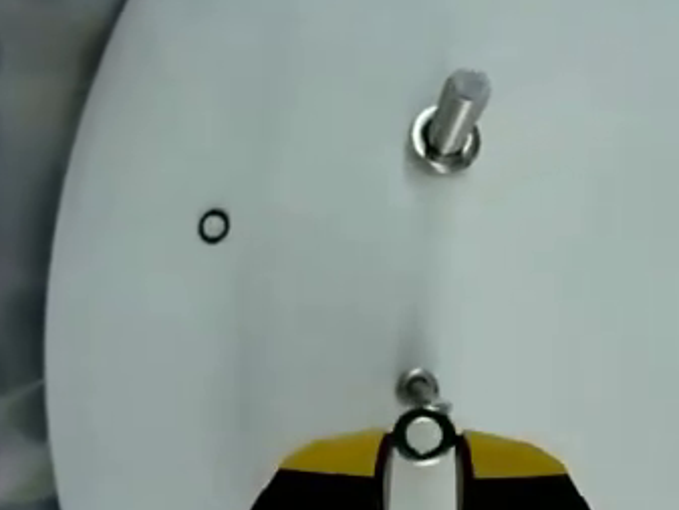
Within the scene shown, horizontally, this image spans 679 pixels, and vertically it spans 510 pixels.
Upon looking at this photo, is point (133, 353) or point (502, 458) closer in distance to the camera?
point (502, 458)

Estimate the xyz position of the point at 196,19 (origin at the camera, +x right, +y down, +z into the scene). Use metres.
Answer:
(-0.101, -0.154, 0.243)

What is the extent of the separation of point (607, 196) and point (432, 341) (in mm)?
132

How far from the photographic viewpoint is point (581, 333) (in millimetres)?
197

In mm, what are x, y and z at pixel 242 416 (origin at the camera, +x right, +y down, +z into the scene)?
(-50, 79, 199)

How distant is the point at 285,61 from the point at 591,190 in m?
0.193

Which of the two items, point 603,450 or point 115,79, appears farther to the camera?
point 115,79

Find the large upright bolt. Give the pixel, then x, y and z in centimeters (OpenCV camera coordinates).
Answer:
(450, 121), at (4.6, -5.7, 17.2)

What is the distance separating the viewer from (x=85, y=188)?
0.227 meters

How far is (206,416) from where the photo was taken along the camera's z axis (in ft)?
0.656

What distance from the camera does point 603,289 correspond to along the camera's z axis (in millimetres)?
200

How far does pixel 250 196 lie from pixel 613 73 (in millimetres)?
243

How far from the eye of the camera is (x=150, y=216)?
0.220 meters

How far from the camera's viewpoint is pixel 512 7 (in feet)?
0.769

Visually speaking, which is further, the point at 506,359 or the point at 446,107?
the point at 506,359

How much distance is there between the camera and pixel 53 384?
0.682 ft

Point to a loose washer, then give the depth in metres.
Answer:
[214, 228], 0.217 metres

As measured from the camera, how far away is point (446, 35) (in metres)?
0.231

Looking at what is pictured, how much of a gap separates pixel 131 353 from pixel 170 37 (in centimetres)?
19.6

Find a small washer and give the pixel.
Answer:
(422,438)
